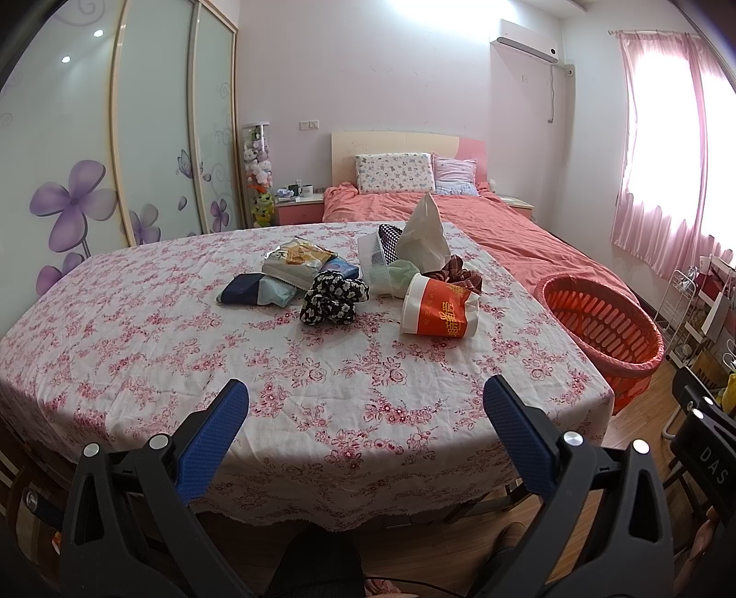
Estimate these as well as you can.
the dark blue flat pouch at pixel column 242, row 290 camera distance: 36.5 centimeters
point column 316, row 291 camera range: 32.1 centimeters
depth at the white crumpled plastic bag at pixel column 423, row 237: 39.0 centimeters
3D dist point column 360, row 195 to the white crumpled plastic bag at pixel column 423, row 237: 194.6 centimeters
